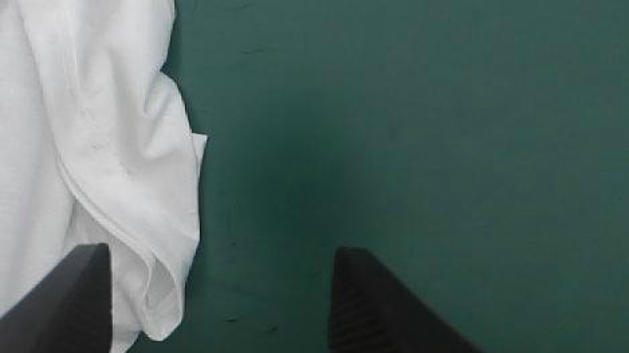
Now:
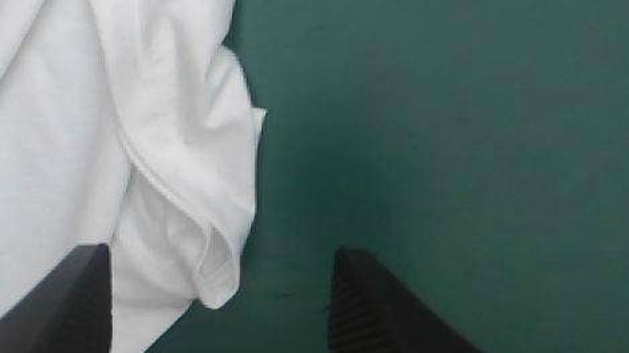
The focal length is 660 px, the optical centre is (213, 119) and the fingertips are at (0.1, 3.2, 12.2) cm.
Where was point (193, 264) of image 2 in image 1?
[137, 297]
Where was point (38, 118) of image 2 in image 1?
out of view
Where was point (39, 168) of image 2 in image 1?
out of view
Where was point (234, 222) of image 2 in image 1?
[176, 251]
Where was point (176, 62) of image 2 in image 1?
[114, 93]
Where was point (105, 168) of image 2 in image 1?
[47, 203]
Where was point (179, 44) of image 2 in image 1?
[116, 75]
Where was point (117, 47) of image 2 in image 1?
[55, 80]
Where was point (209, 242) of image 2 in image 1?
[152, 273]
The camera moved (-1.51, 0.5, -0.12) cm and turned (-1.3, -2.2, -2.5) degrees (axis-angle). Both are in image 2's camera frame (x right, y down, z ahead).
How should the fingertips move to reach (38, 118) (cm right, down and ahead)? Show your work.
In image 1: out of view, so can't triangulate
Depth by eye ≈ 30.7 cm
Right of the camera = (x - centre x) · depth / focal length = (38 - 213) · 30.7 / 660 = -8.1 cm
Down from the camera = (y - centre y) · depth / focal length = (118 - 119) · 30.7 / 660 = 0.0 cm
From the fingertips = (right, down, depth) - fingertips = (-8.1, 0.0, 30.7) - (0.1, 3.2, 12.2) = (-8.2, -3.2, 18.5) cm
Is that point where the fingertips would close? no
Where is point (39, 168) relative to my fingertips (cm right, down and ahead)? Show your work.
In image 1: out of view, so can't triangulate
Depth by eye ≈ 30.4 cm
Right of the camera = (x - centre x) · depth / focal length = (39 - 213) · 30.4 / 660 = -8.0 cm
Down from the camera = (y - centre y) · depth / focal length = (168 - 119) · 30.4 / 660 = 2.3 cm
From the fingertips = (right, down, depth) - fingertips = (-8.0, 2.3, 30.4) - (0.1, 3.2, 12.2) = (-8.1, -0.9, 18.2) cm
Is that point where the fingertips would close? no
